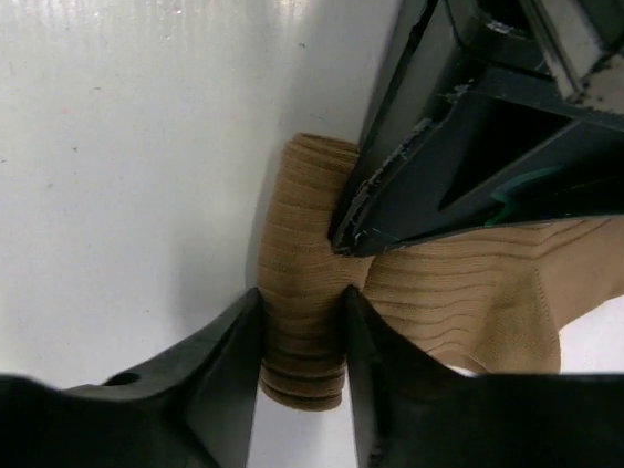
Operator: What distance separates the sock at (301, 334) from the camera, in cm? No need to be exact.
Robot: About 14 centimetres
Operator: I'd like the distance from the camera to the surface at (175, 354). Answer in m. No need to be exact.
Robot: About 0.09 metres
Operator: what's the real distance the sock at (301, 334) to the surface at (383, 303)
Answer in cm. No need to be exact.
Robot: About 4 centimetres
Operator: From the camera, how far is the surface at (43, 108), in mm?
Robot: About 119 millimetres
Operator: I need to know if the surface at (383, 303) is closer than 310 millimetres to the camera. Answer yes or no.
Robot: Yes
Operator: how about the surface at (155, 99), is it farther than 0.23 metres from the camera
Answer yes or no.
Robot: No
